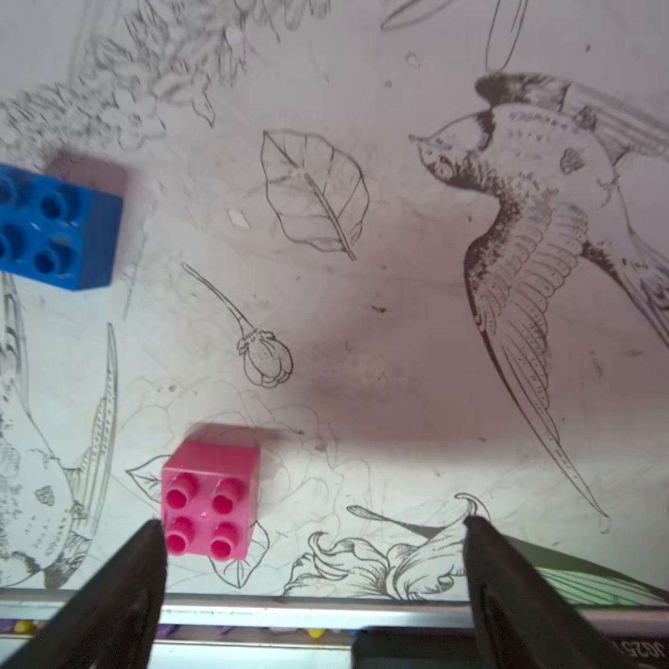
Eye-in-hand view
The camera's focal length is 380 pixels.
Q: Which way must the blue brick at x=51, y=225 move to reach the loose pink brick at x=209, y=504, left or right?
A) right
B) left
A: A
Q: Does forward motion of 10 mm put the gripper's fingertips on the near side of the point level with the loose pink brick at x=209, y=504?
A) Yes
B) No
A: A
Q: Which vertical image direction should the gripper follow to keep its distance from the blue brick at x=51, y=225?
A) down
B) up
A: A
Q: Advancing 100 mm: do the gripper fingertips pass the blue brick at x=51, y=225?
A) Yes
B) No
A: A
